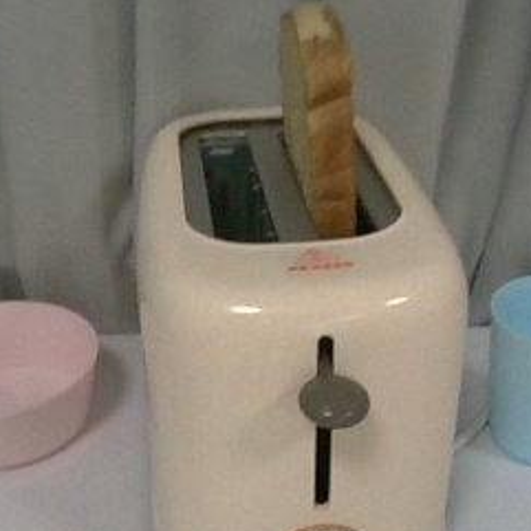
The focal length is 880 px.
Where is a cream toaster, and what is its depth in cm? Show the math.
Position in the image: (302, 358)
Endpoints: (145, 365), (462, 343)
Apparent span = sqrt((462 - 145)**2 + (365 - 343)**2) = 318 px
True span ~ 12.1 cm
Distance = focal length * true span / apparent span = 880 * 12.1 / 318 = 33.5 cm
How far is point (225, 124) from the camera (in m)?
0.472
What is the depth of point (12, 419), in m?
0.449
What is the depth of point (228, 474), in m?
0.337
